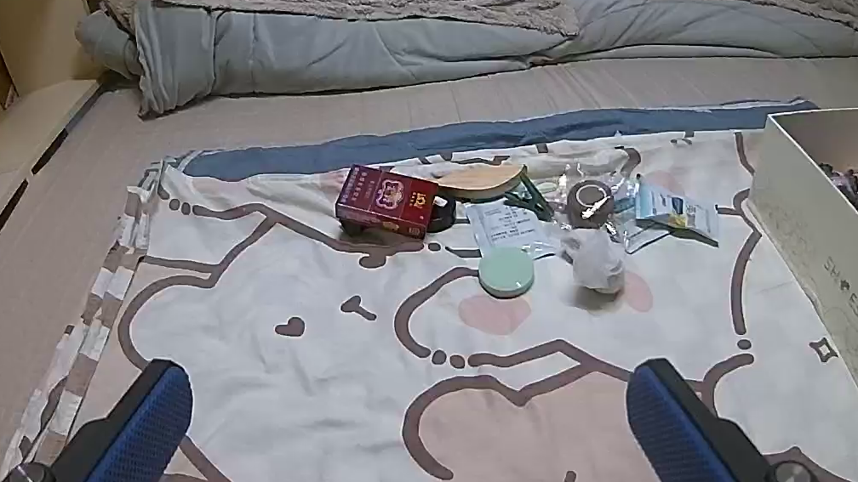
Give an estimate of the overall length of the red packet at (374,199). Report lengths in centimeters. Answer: I'd put the red packet at (374,199) at 8.7 cm.
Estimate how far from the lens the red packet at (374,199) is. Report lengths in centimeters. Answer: It's 48.9 cm away.
